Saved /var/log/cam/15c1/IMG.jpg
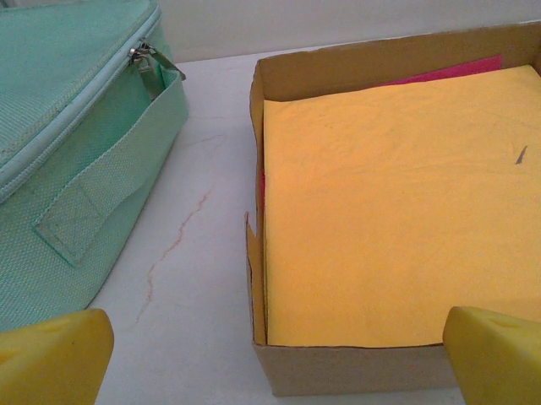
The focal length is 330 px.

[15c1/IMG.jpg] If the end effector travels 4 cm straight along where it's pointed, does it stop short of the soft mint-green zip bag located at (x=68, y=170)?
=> Yes.
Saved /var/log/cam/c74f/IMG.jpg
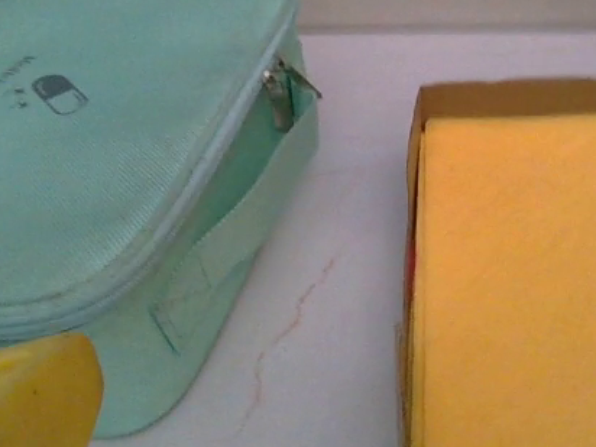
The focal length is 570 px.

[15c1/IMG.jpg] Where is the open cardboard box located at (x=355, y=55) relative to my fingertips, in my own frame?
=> Right: 5.8 cm, up: 6.4 cm, forward: 19.4 cm.
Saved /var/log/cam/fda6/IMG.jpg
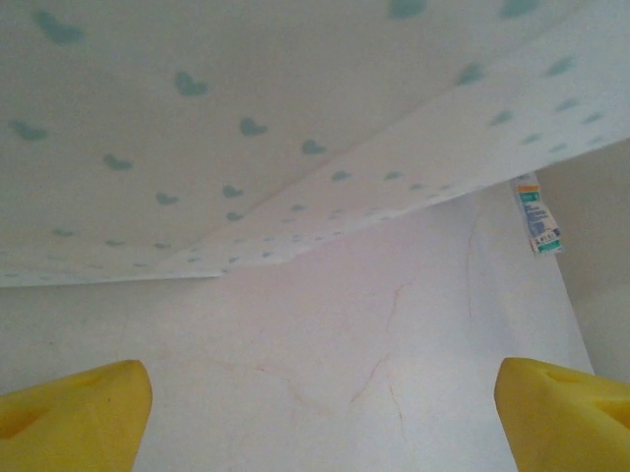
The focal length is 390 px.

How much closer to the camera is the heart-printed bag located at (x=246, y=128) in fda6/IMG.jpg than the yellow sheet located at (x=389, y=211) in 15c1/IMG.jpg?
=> 13.2 cm.
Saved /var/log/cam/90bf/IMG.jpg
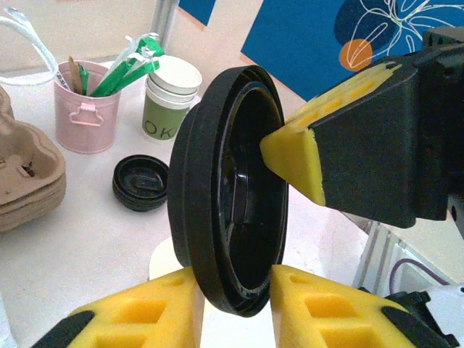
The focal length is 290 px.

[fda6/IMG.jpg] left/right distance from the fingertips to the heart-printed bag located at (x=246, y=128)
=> Left: 1.0 cm.
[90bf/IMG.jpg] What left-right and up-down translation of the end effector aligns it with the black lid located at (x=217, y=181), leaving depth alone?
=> Left: 0.5 cm, up: 3.8 cm.
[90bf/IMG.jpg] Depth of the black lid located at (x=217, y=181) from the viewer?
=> 7.3 cm.
